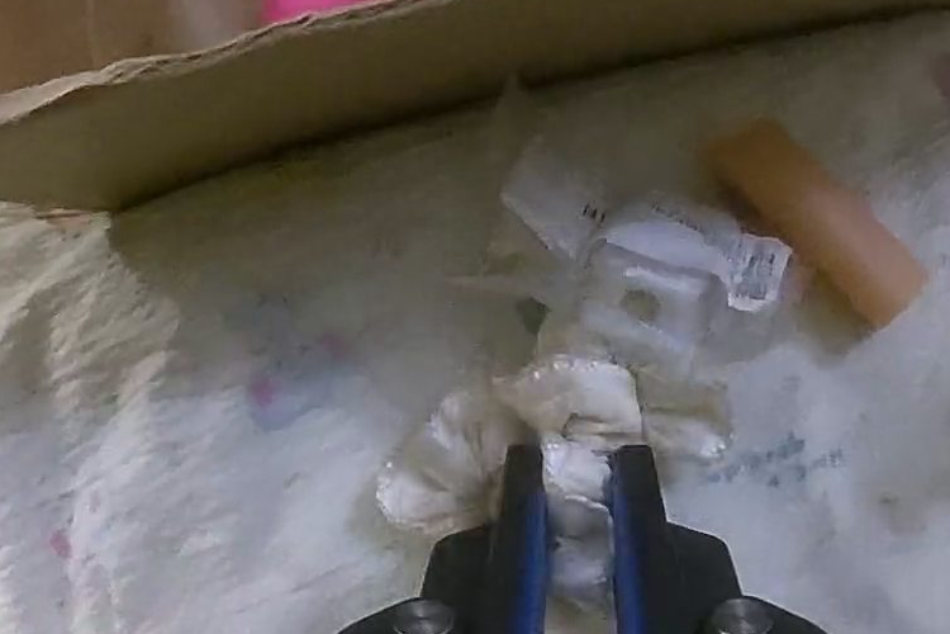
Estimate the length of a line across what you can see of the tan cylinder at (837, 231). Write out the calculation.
Physical size ~ 5.1 cm
Edges: (733, 132), (910, 301)
Size in the image = sqrt((910 - 733)**2 + (301 - 132)**2) = 245 px
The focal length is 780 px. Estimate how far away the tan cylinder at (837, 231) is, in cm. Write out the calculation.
Depth = focal length * physical size / size in the image = 780 * 5.1 / 245 = 16.2 cm
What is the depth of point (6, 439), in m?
0.125
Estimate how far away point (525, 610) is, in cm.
8.1
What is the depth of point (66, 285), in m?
0.136
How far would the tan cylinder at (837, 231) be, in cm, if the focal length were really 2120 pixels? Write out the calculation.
Depth = focal length * physical size / size in the image = 2120 * 5.1 / 245 = 44.1 cm
